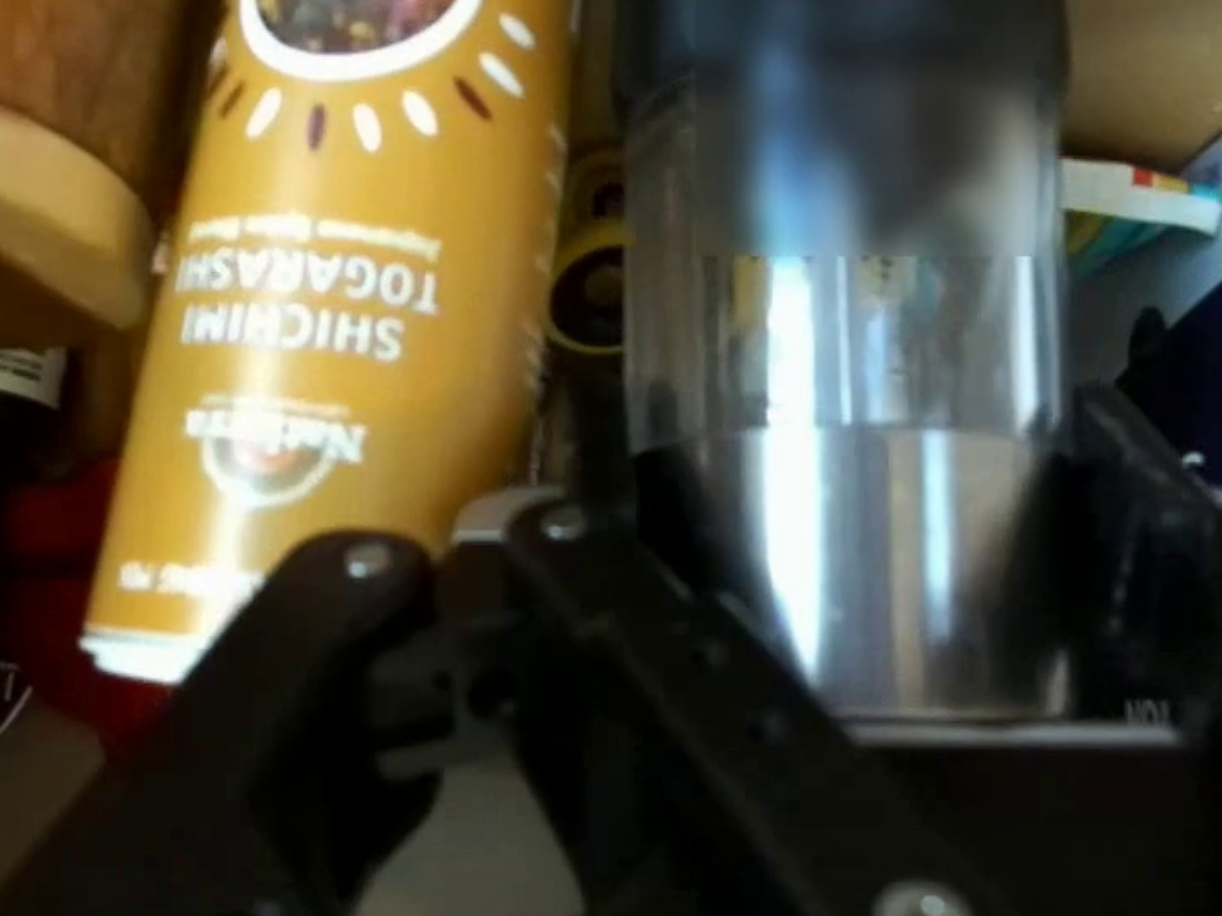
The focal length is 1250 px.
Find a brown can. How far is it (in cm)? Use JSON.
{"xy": [339, 376], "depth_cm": 13.5}
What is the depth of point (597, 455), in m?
0.14
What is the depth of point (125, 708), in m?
0.31
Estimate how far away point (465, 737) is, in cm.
11.9
